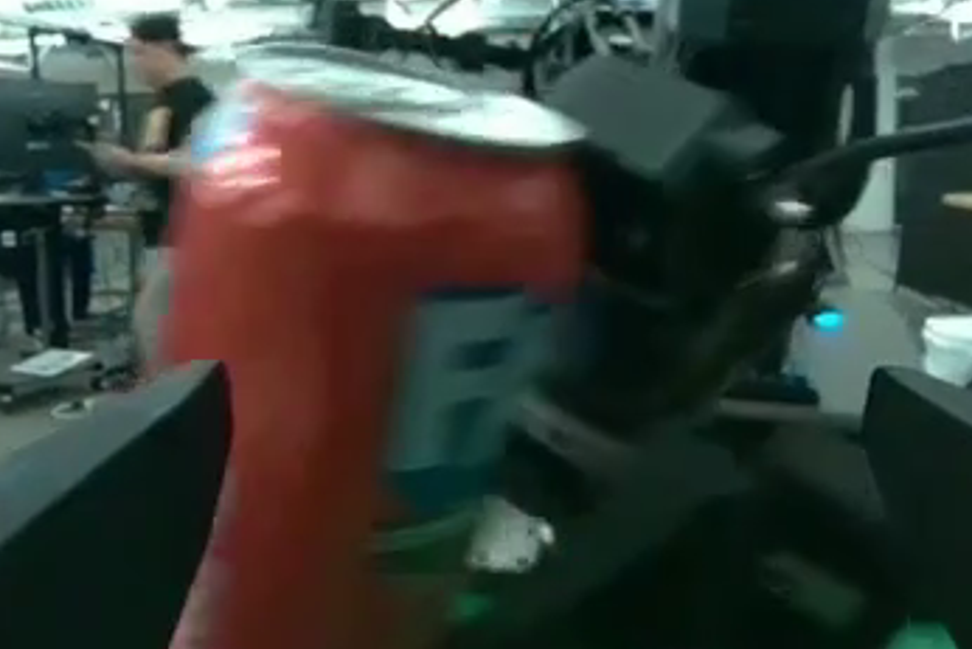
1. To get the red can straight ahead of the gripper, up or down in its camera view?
up
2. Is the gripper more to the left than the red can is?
No
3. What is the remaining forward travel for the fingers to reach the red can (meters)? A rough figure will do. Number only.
0.03
